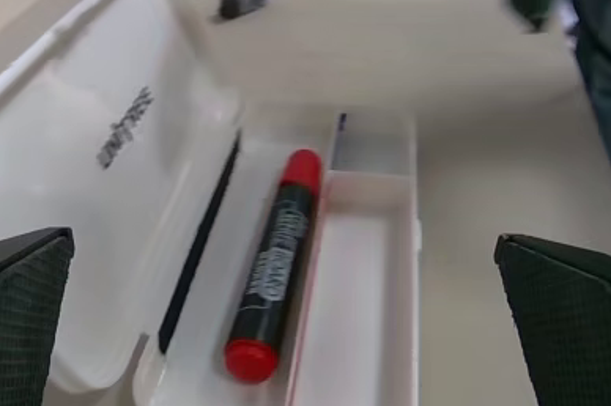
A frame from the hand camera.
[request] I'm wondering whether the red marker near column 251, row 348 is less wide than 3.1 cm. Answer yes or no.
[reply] yes
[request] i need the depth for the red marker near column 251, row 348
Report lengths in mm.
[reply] 202 mm
